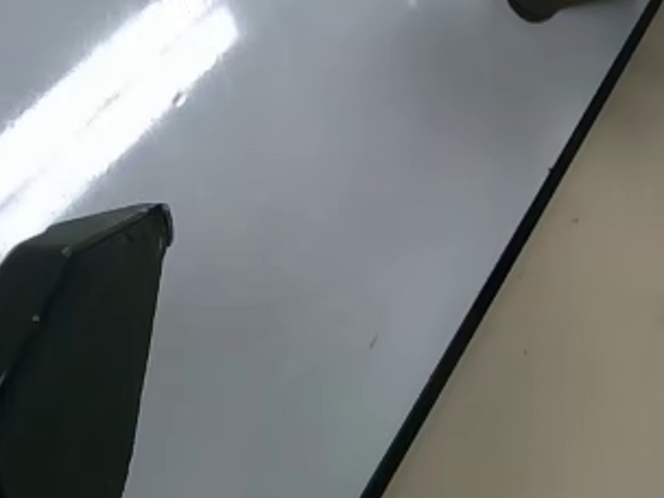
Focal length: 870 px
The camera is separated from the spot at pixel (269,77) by 23cm.
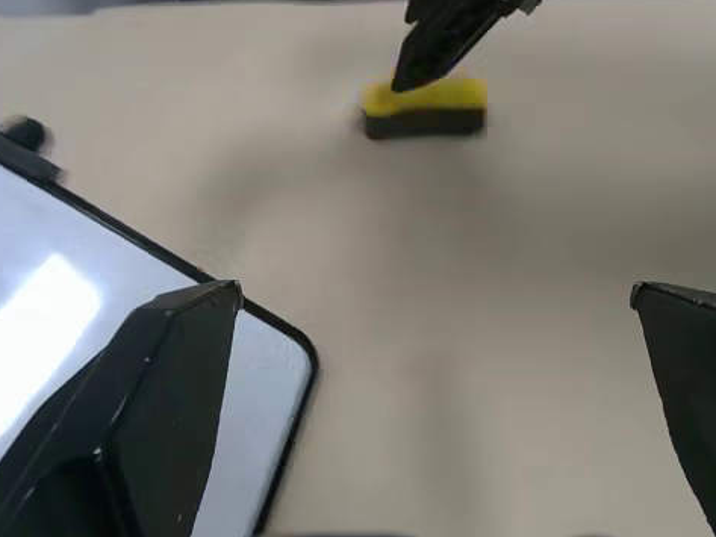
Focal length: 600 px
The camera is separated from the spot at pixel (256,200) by 32cm.
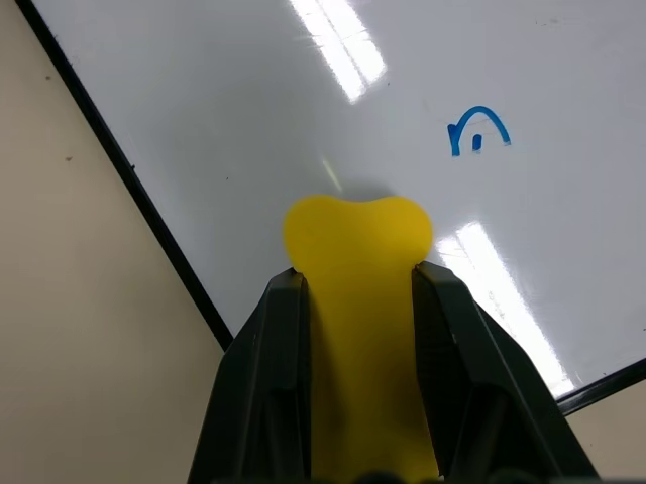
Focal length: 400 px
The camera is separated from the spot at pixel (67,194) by 11cm.
